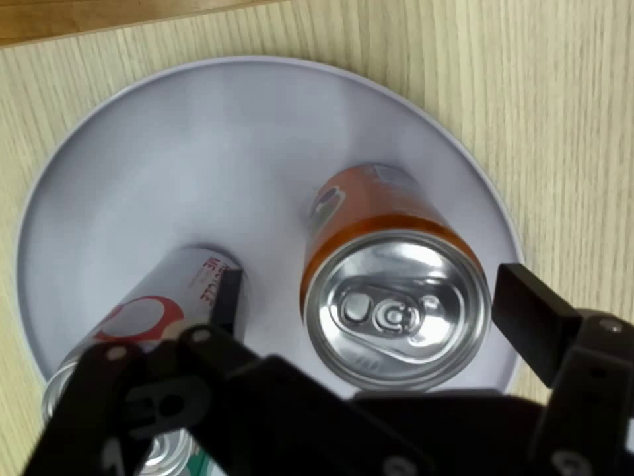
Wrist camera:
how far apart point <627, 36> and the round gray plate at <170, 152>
Approximately 20.9 centimeters.
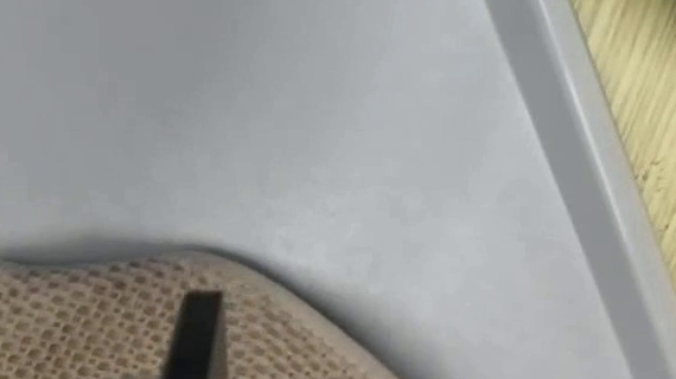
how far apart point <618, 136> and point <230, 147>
Approximately 12.3 centimeters.
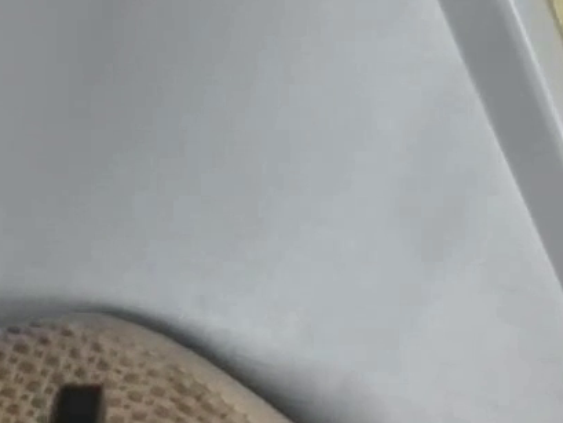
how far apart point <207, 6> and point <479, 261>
Approximately 10.1 centimeters.
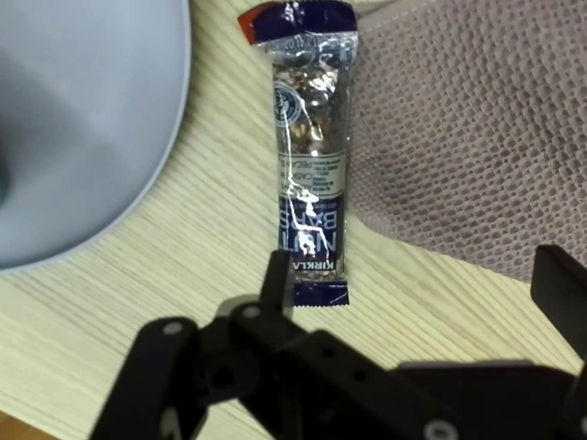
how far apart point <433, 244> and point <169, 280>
Approximately 15.4 centimeters.
